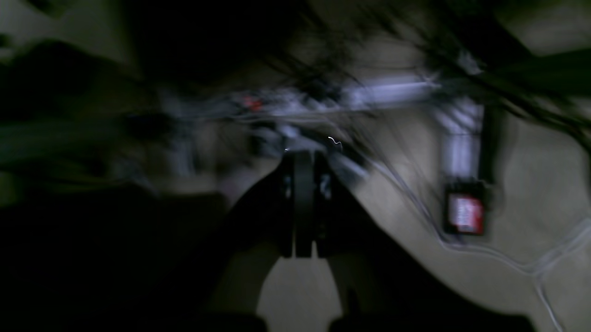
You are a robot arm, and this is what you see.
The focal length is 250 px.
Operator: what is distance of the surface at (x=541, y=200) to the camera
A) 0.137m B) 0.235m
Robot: B
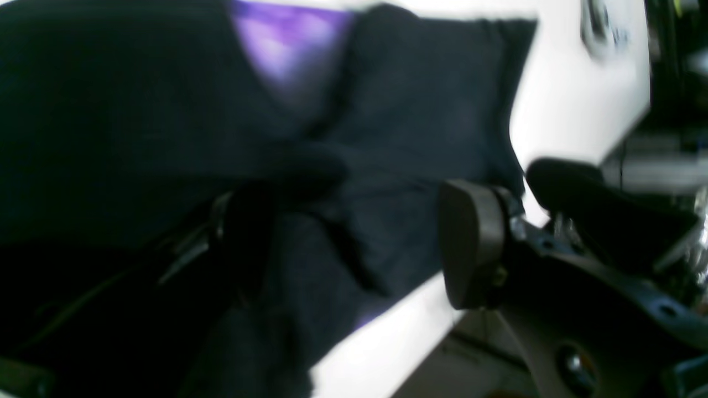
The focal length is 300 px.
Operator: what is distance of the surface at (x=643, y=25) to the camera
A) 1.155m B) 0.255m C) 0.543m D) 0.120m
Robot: C
